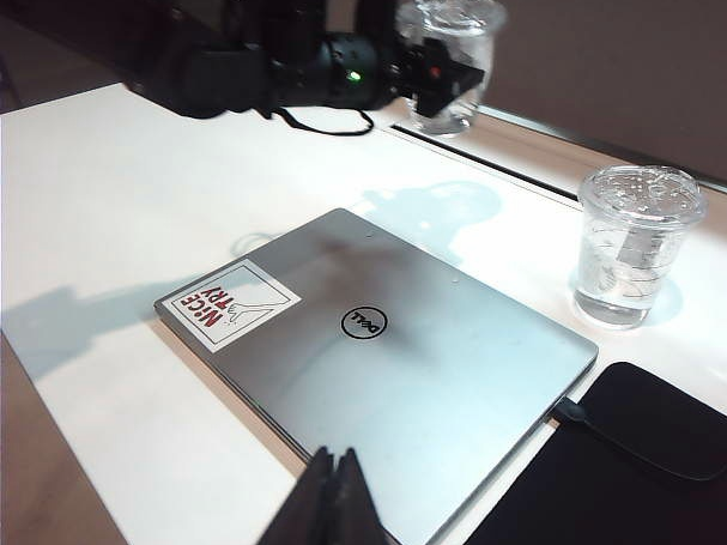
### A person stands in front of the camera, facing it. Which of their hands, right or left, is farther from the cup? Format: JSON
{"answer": "right"}

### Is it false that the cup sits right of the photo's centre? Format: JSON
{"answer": "no"}

